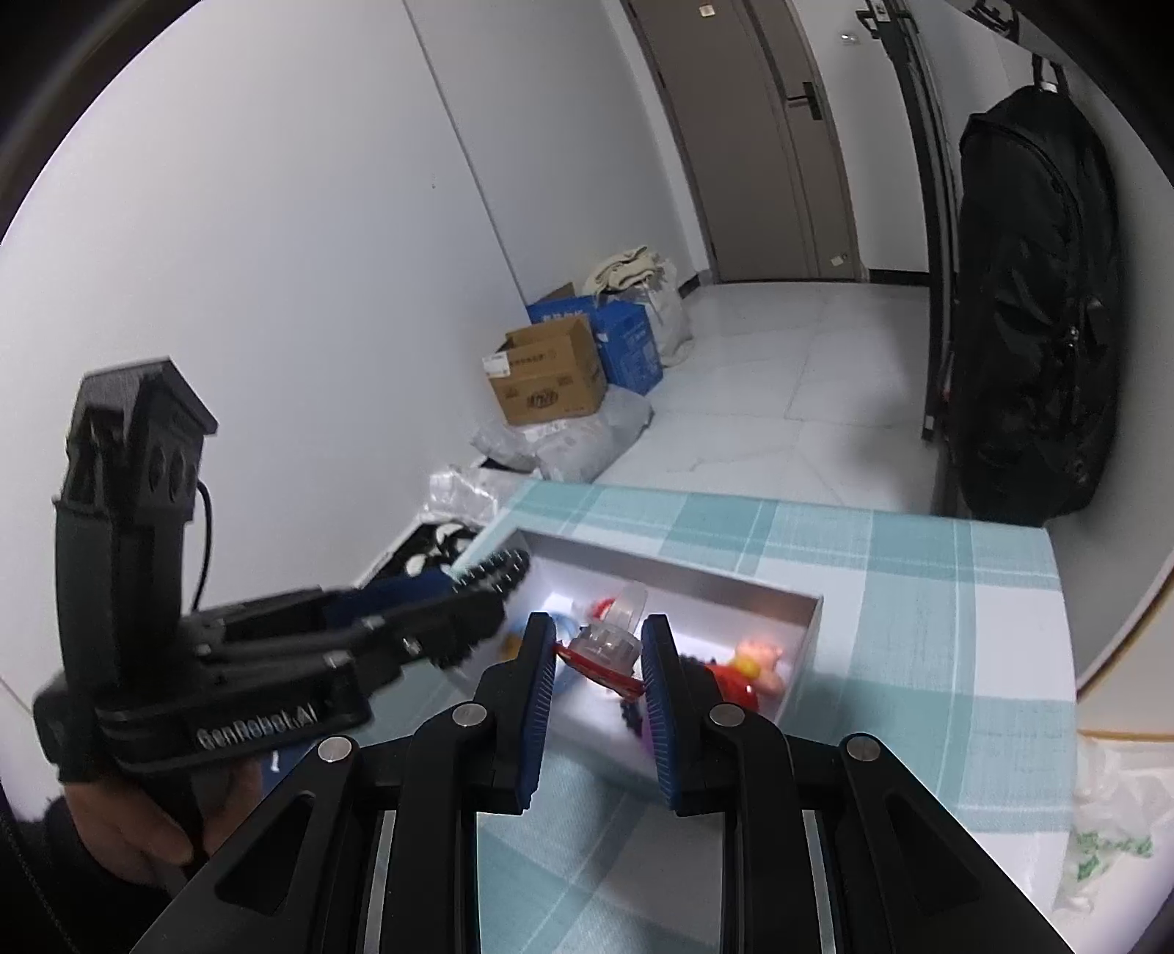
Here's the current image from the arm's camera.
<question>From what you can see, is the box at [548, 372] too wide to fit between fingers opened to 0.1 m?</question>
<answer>Yep.</answer>
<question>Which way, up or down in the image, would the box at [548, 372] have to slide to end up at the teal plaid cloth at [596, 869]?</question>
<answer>Down.</answer>
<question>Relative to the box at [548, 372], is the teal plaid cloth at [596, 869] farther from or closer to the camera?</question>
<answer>Closer.</answer>
